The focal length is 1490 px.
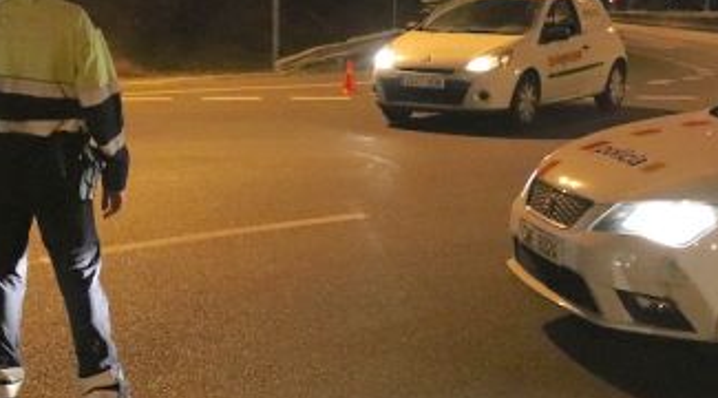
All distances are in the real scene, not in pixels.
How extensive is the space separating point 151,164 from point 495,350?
6495mm

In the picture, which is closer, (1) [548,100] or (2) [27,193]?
(2) [27,193]

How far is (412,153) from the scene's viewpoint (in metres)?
13.9

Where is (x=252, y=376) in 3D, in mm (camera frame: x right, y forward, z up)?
(-454, 6353, -759)

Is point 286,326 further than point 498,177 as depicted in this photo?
No

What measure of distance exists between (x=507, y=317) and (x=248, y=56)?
2784cm

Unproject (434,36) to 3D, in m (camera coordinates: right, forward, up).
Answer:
(0.83, 16.55, 1.80)

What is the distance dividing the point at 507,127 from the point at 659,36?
3215cm

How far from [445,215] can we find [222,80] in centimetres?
1400

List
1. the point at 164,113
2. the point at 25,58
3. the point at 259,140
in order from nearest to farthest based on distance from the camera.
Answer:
the point at 25,58 → the point at 259,140 → the point at 164,113

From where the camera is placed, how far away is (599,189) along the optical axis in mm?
6628

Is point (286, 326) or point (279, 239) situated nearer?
point (286, 326)

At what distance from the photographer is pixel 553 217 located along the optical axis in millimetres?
6838

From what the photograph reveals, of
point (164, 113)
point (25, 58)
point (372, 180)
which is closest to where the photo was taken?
point (25, 58)

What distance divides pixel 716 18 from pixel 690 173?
48671 millimetres

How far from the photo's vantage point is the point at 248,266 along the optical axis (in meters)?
8.62

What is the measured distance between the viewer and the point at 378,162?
13.2 metres

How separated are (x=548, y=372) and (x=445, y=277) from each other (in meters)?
1.93

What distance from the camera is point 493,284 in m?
8.29

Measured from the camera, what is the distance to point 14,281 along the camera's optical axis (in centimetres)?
537

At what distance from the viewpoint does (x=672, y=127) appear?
7.52 metres

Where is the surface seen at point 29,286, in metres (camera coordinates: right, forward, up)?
(-1.79, 7.99, -0.48)

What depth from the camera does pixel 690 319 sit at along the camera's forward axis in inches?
245
